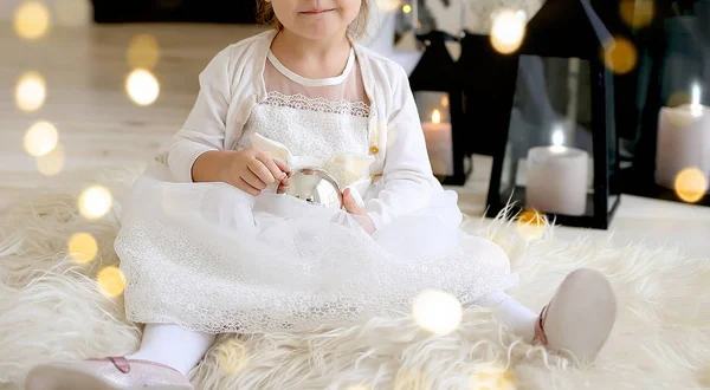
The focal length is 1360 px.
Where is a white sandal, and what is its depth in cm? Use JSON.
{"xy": [579, 316], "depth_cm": 163.3}
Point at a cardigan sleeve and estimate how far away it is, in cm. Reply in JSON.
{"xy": [402, 160], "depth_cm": 197.8}
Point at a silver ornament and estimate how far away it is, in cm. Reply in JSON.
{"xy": [316, 187], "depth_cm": 185.7}
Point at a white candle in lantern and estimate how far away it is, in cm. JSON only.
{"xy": [557, 179], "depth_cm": 232.5}
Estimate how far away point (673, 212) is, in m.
2.42
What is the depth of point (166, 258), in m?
1.75
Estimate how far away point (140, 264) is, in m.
1.74
